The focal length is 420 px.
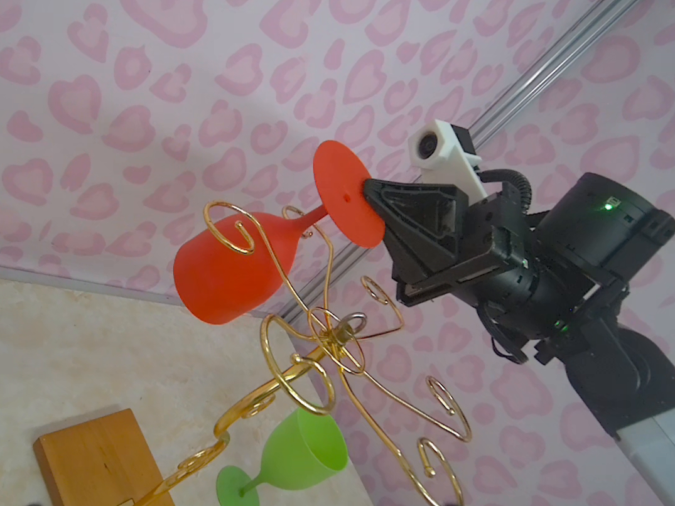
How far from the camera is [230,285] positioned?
33.8cm

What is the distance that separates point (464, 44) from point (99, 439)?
729 millimetres

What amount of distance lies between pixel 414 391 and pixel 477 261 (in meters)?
0.60

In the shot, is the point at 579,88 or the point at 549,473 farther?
the point at 579,88

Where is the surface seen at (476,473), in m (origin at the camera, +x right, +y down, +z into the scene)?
(0.232, 0.364, 0.789)

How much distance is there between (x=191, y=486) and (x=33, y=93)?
0.47 meters

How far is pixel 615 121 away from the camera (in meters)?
0.81

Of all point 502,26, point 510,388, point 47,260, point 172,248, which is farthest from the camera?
point 510,388

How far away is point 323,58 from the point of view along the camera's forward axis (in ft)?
1.94

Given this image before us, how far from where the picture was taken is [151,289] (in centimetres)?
69.5

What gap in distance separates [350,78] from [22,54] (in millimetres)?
421

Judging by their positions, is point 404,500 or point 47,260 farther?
point 404,500

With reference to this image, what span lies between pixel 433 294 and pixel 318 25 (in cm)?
36.6

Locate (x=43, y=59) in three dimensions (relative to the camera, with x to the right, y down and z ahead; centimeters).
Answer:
(-29.4, -18.3, 38.1)

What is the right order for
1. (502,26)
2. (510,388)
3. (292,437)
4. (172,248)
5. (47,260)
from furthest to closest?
(510,388), (502,26), (172,248), (47,260), (292,437)

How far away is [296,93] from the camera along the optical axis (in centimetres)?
60.3

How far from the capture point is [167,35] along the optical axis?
0.45 meters

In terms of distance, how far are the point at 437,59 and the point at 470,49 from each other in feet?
0.20

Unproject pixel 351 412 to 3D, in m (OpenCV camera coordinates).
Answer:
(0.022, 0.321, 0.911)

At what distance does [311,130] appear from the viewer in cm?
66.5

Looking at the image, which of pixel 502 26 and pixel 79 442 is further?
pixel 502 26

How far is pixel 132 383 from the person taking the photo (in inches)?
20.54

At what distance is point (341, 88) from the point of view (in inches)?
25.37
